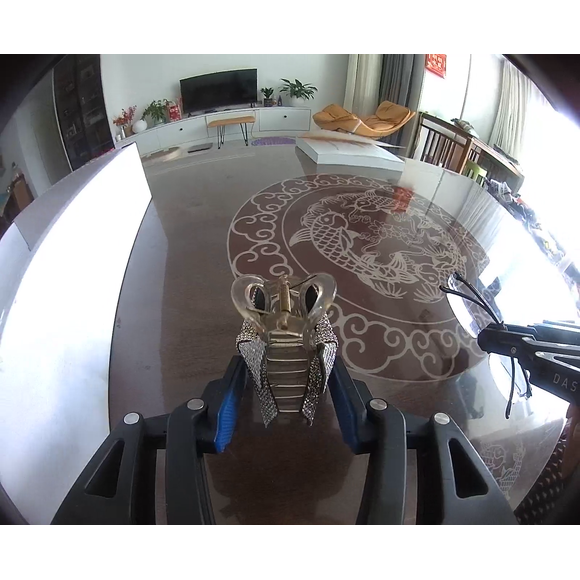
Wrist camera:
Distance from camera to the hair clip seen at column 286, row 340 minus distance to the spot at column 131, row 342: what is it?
-5.5 centimeters.
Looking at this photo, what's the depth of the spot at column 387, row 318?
17.0 centimeters.
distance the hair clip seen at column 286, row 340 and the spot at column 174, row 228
21.8 centimeters.
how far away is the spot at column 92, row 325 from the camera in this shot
12.0 centimeters.
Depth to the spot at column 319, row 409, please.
13.1 centimeters.
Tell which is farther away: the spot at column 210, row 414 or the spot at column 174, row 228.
The spot at column 174, row 228.
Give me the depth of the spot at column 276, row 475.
10.6 centimeters.
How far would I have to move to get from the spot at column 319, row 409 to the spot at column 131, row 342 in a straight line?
15.4 centimeters.
